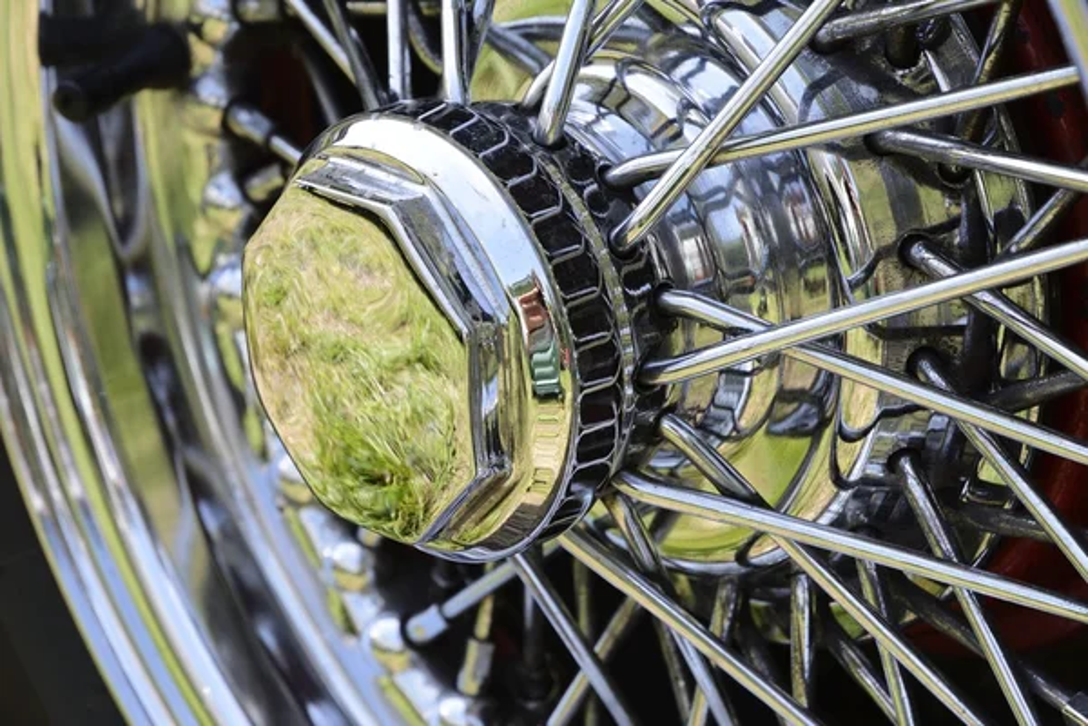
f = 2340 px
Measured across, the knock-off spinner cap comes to 10.0 cm.
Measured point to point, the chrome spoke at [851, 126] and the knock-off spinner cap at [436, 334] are 9.9 cm apart.
